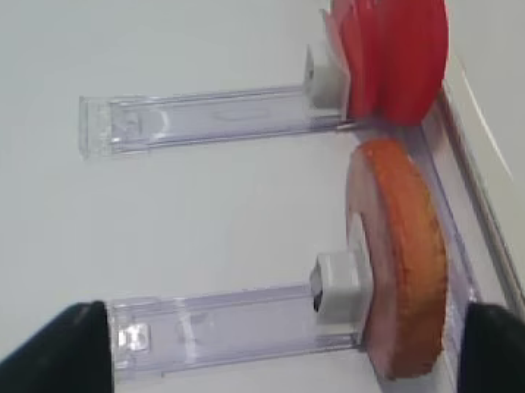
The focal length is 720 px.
Seen from the wrist camera, the wider slice at 387,192 is offset from the fingertips by 40 millimetres right.
For the fingertips to be even with the wider slice at 387,192, the arm must advance 138 millimetres.
